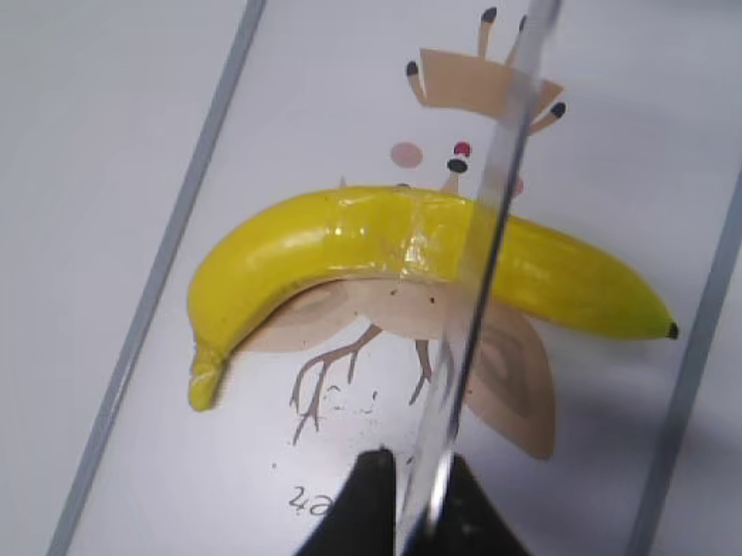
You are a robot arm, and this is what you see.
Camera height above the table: 283 mm.
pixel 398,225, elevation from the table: 33 mm.
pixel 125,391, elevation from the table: 0 mm.
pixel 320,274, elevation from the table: 28 mm.
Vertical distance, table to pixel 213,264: 31 mm.
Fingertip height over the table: 162 mm.
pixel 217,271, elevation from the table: 31 mm.
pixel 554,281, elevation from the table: 31 mm.
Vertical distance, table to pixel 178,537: 0 mm.
